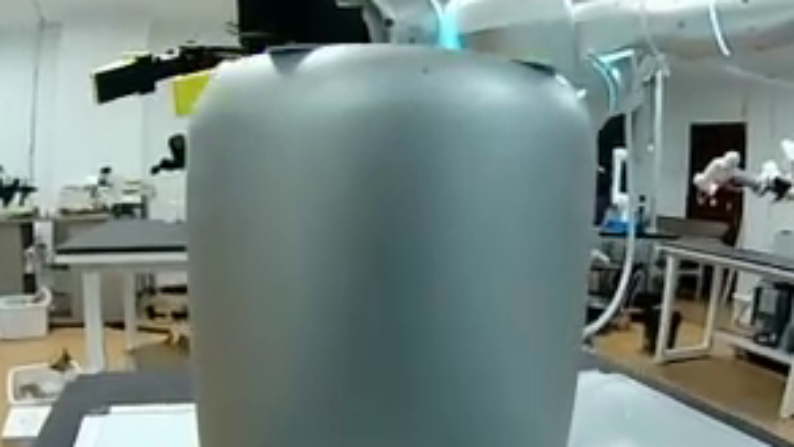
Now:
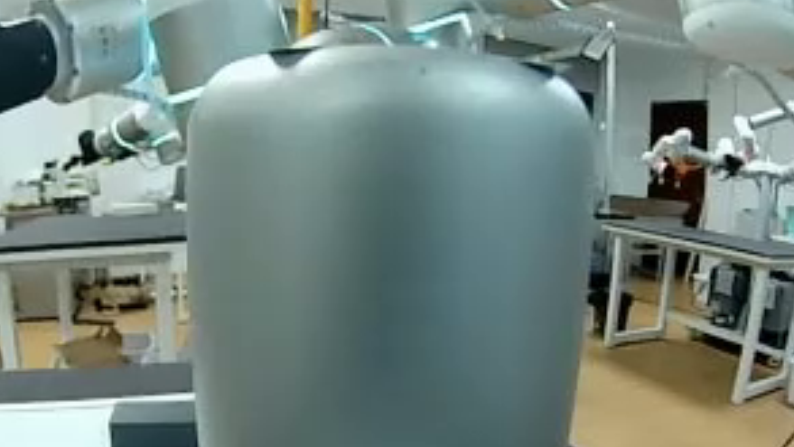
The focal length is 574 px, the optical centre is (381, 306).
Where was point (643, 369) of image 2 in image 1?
[690, 386]
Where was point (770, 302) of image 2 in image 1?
out of view
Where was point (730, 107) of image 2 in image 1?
[768, 128]
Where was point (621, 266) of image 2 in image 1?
[672, 287]
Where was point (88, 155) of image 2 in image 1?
[179, 159]
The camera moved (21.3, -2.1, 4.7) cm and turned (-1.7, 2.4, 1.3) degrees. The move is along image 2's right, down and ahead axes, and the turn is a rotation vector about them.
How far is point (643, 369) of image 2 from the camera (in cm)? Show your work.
In image 1: (690, 386)
Lens distortion: too large to triangulate
Depth ~ 295.2 cm
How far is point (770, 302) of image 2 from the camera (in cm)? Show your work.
In image 1: out of view, so can't triangulate
Depth ~ 290.8 cm
